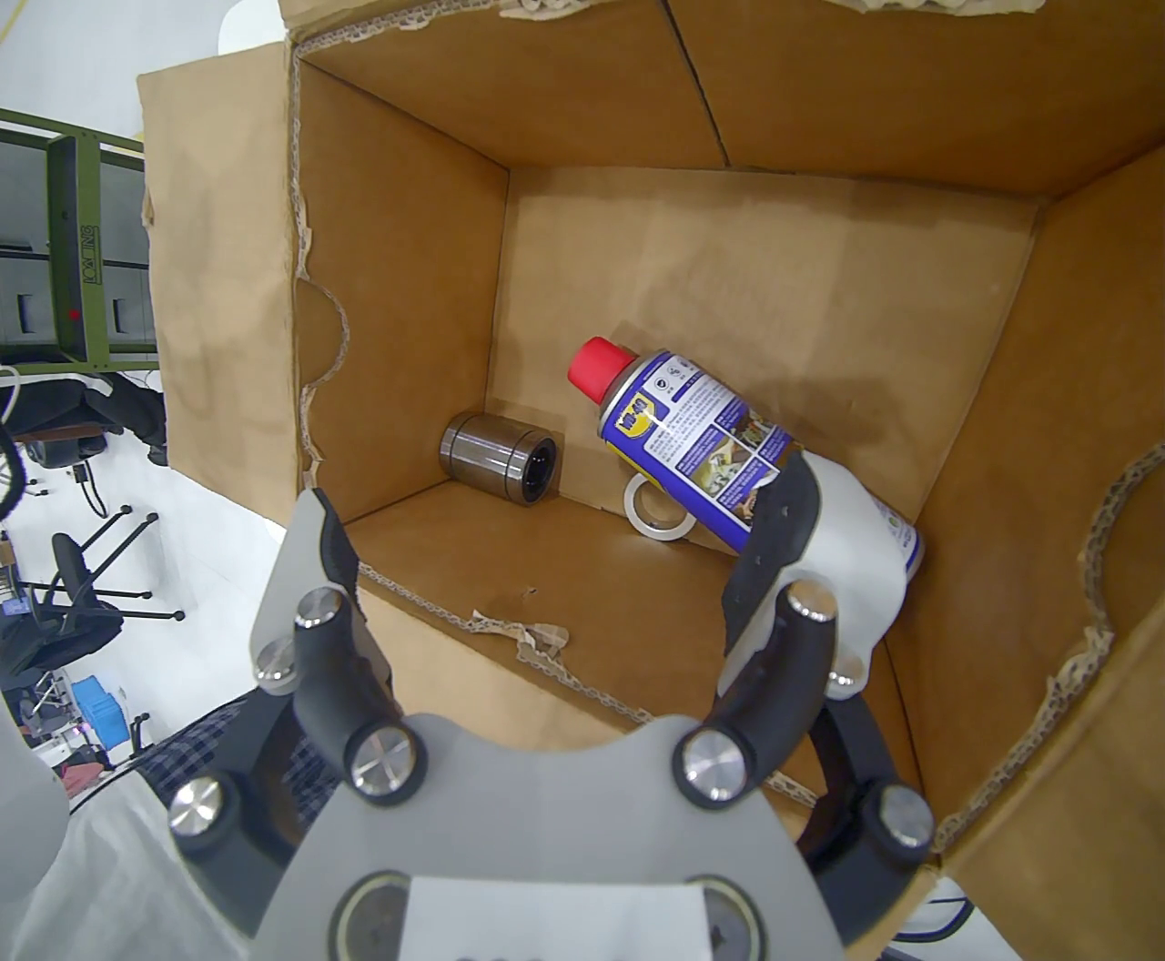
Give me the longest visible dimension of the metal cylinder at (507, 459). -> approximately 81 millimeters
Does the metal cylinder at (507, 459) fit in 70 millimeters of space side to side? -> yes
